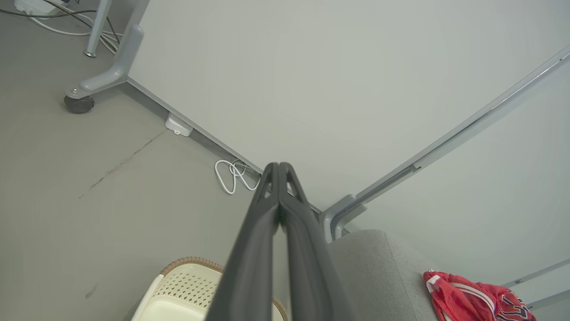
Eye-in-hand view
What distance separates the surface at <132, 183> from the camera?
It's 57.1 centimeters away.
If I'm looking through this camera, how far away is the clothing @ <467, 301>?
Around 45.2 centimeters.
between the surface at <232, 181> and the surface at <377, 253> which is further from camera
The surface at <232, 181> is further away.
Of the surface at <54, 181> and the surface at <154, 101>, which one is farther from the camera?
The surface at <154, 101>, by depth.
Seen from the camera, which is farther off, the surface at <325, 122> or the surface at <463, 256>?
The surface at <463, 256>, I'd say.
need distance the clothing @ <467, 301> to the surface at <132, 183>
85.4 centimeters or so.
